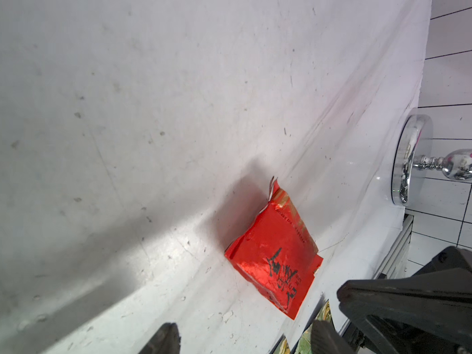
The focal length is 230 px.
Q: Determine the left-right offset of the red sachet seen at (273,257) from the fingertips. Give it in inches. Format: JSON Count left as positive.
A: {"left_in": -0.8}
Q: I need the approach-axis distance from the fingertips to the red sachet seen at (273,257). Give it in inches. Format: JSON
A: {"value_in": 1.7}
